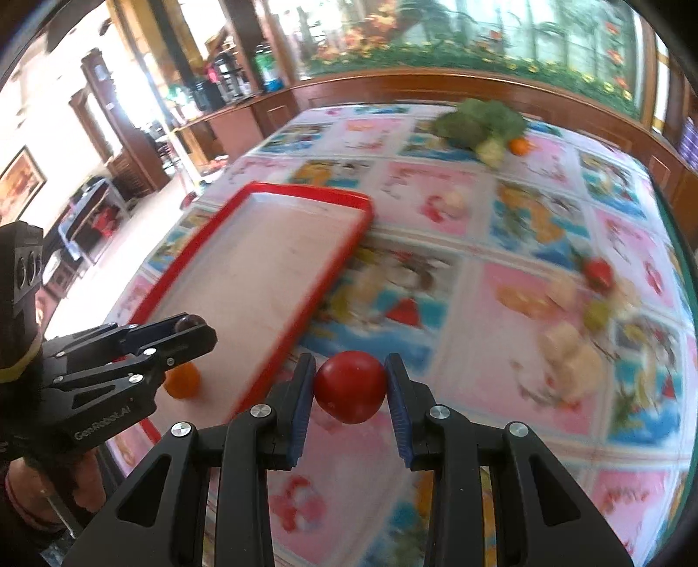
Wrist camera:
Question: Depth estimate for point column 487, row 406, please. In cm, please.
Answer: 15 cm

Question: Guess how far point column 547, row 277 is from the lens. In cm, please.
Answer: 19 cm

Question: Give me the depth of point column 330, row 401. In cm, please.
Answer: 10 cm

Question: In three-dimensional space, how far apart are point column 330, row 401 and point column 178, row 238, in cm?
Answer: 37 cm

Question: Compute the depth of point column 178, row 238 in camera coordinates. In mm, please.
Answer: 347 mm

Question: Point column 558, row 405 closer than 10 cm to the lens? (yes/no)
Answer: No

